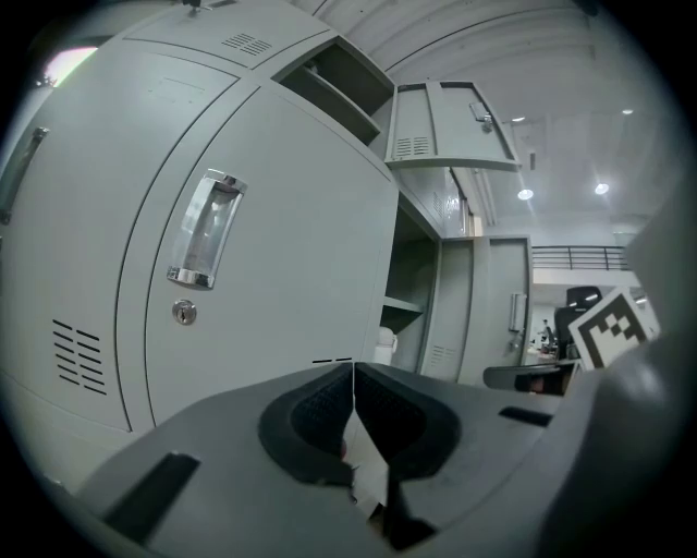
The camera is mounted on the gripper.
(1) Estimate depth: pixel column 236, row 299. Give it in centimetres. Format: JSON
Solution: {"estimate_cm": 13.4}
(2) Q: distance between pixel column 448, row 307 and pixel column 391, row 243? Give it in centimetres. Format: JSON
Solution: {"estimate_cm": 27.5}
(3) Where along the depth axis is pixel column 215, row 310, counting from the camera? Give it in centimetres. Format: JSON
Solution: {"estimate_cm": 12.1}
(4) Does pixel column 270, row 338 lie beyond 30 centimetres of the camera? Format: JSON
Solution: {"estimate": false}
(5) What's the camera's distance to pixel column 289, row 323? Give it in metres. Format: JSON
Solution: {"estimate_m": 0.168}
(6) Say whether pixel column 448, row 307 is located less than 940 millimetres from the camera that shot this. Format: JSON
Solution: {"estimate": true}
